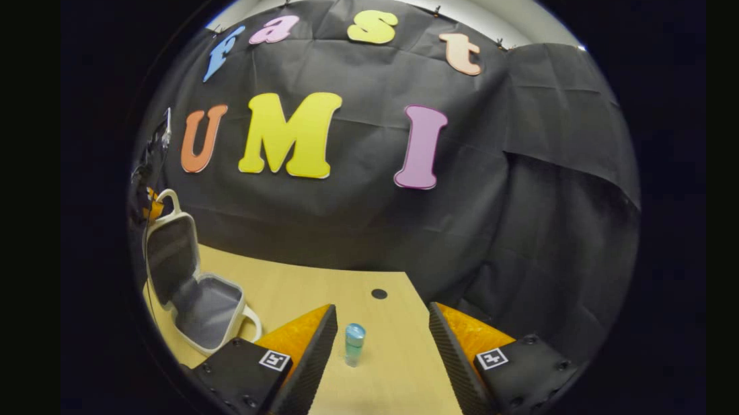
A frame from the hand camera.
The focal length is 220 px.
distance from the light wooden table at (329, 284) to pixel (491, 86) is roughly 113.6 cm
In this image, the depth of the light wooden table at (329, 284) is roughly 70.8 cm.
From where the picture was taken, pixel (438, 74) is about 68.7 cm away.
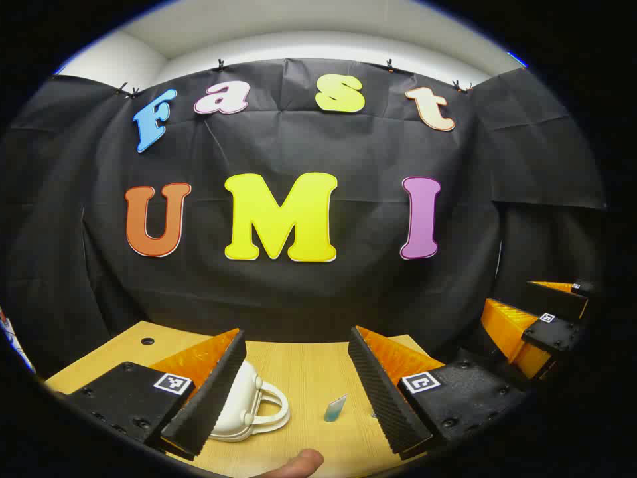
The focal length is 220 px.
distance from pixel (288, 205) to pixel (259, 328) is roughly 45.0 cm
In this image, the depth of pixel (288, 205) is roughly 58.5 cm.
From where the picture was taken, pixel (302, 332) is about 62.1 cm away.
